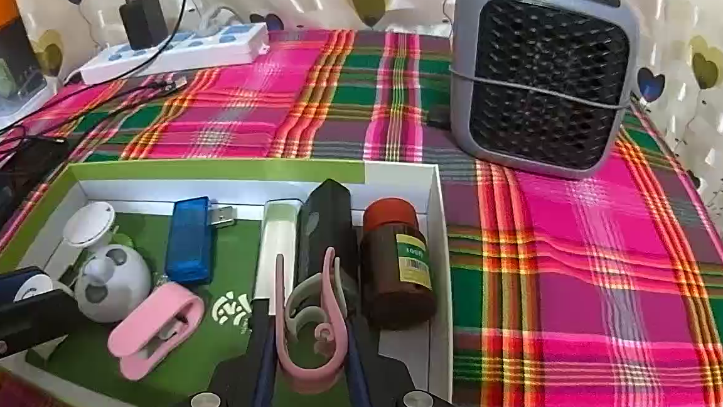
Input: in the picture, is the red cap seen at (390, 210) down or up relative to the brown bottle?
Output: Up.
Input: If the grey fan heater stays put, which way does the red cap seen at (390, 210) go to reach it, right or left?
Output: Right.
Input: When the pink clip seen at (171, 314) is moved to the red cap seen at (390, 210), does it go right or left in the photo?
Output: Right.
